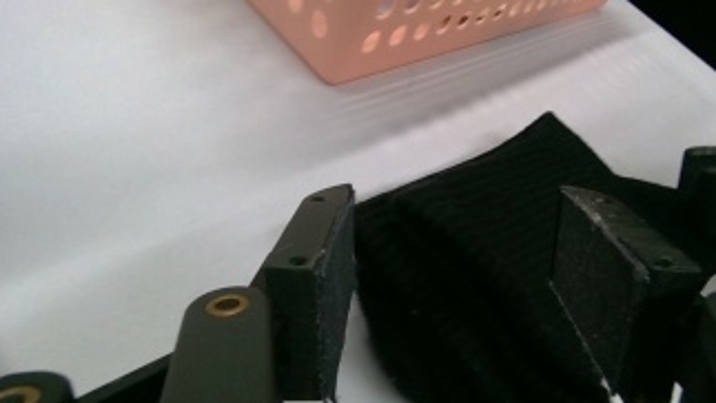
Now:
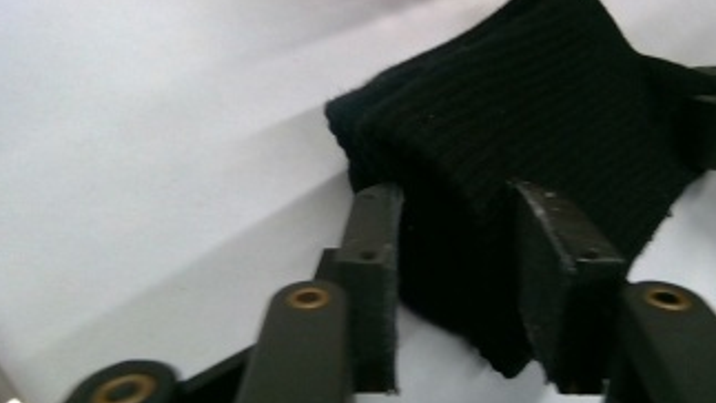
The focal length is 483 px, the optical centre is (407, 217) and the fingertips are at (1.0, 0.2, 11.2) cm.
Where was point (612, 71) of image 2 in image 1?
[602, 186]
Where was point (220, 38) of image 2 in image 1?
[244, 159]
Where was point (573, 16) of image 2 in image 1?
[560, 144]
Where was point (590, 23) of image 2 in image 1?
[576, 150]
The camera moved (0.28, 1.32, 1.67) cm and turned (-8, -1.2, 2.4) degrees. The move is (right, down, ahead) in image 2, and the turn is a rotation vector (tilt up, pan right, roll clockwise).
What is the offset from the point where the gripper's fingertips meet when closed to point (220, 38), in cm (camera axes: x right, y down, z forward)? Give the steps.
Match in image 1: (244, 159)
Lens distortion: small
With the camera's turn undone = (244, 159) rotated by (8, 1.2, -2.4) degrees = (247, 97)
Disparity in y = 97 - 38 = 59 px
Pixels from centre = 97 - 217 = -120 px
Depth = (focal length * move down - pixels from centre * move ahead) / disparity = (483 * 1.32 - (-120) * 1.67) / 59 = (637.56 - (-200.4)) / 59 = 837.96 / 59 = 14.2 cm
Right of the camera = (x - centre x) * depth / focal length = (220 - 407) * 14.2 / 483 = -5.5 cm
Down from the camera = (y - centre y) * depth / focal length = (38 - 217) * 14.2 / 483 = -5.3 cm
From the fingertips = (right, down, depth) - fingertips = (-5.5, -5.3, 14.2) - (1.0, 0.2, 11.2) = (-6.5, -5.5, 3.0) cm
Is that point where the fingertips would close? no
